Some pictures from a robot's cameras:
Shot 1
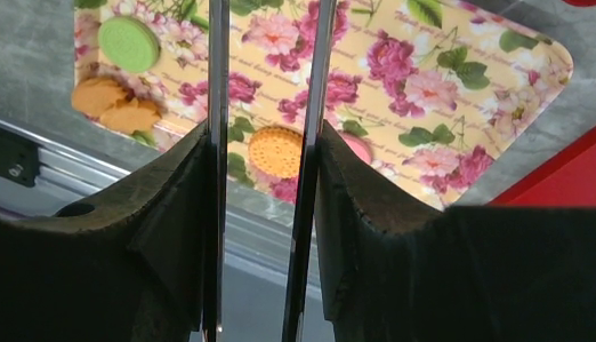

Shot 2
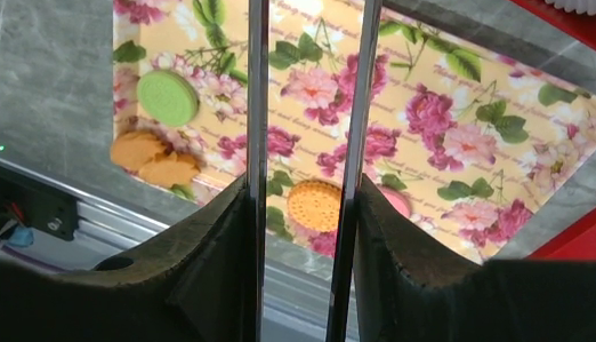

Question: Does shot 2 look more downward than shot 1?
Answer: no

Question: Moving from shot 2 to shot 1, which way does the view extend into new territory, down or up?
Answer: down

